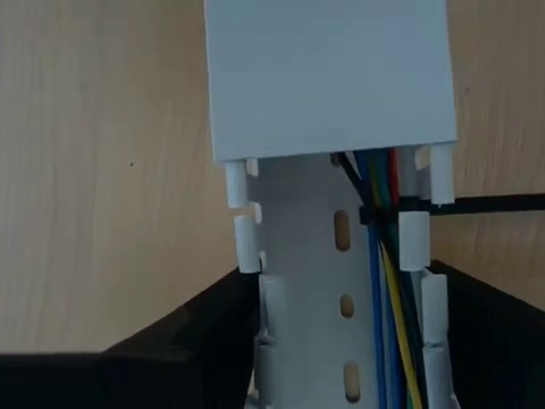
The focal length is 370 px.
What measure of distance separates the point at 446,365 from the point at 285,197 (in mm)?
56

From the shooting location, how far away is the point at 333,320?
0.100 m

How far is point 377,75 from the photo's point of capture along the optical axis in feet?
0.256

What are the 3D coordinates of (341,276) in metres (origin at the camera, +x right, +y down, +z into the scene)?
(0.019, 0.020, 0.100)

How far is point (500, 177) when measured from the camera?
4.41 inches

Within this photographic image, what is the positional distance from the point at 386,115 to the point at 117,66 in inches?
4.49

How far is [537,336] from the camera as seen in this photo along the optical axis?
0.057m

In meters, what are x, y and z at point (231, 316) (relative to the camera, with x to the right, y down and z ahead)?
(-0.008, 0.022, 0.074)

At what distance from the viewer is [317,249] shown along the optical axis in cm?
10.0

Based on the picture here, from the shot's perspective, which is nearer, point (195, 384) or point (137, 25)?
point (195, 384)

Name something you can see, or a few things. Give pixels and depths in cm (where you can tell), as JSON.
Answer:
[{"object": "black ziptie", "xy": [537, 203], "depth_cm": 10.8}, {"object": "cables", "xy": [377, 298]}]

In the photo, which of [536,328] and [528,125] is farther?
[528,125]

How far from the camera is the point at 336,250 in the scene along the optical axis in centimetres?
10.0

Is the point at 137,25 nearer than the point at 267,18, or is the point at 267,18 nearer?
the point at 267,18

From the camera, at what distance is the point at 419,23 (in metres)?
0.076

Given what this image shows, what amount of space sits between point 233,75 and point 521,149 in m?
0.094

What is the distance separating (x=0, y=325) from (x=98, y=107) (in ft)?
0.300

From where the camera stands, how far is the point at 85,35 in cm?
15.2
